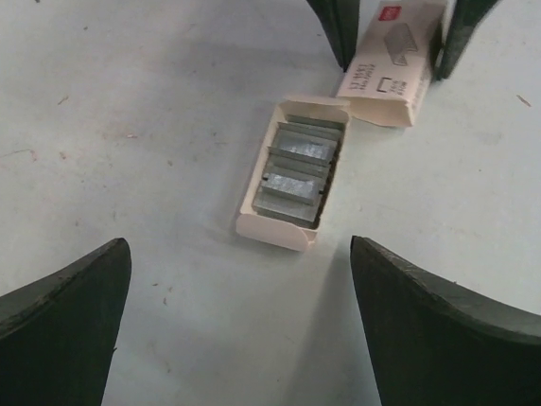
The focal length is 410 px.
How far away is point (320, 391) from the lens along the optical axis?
145mm

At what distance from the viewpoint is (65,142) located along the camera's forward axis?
0.688 ft

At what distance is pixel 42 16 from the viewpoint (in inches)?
10.05

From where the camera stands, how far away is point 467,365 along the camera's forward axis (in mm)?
75

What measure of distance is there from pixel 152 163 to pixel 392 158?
0.361 ft

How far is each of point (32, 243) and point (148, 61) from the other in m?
0.114

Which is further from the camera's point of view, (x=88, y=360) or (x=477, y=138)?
(x=477, y=138)

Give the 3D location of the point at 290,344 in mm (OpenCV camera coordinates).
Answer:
(7, 52, 152)

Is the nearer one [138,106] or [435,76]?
[435,76]

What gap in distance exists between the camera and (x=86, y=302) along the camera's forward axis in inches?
4.10

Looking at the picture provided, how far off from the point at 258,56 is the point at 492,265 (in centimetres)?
14.2

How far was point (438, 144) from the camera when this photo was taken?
0.173m

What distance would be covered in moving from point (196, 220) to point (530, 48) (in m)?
0.164

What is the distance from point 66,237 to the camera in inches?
7.36

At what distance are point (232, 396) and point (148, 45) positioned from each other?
18.7 cm

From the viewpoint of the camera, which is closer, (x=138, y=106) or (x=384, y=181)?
(x=384, y=181)

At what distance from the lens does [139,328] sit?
164 mm

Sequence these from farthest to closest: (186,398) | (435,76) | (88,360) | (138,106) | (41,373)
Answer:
(138,106)
(435,76)
(186,398)
(88,360)
(41,373)

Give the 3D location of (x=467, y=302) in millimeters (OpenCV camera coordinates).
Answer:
(41, 21, 88)

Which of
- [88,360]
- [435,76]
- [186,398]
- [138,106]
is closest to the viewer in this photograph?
[88,360]

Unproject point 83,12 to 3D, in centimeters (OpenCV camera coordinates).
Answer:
(-11.9, -12.1, 24.8)

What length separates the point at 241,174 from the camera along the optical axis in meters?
0.184

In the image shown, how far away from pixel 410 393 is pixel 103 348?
8.4cm
